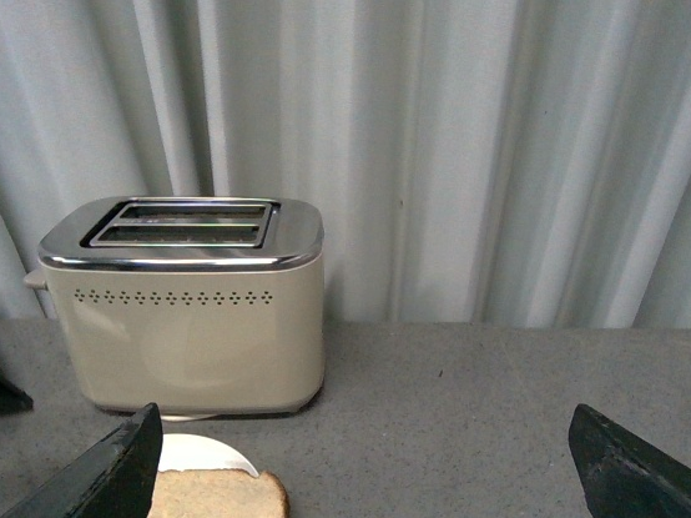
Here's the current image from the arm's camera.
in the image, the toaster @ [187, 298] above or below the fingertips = above
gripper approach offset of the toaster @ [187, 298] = 28.8 centimeters
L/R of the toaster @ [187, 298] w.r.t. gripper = left
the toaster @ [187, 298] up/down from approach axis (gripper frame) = 13.4 centimeters down
